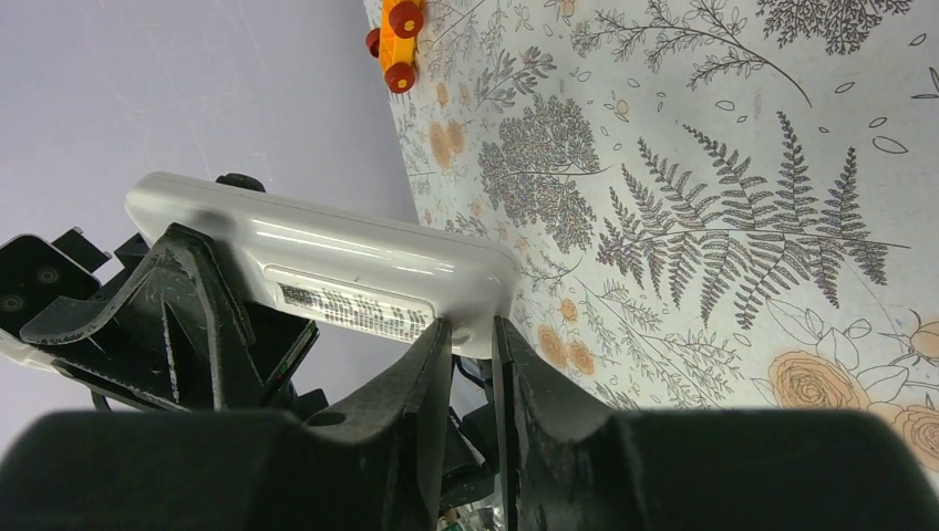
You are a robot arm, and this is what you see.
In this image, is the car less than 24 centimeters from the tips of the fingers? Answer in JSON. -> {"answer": false}
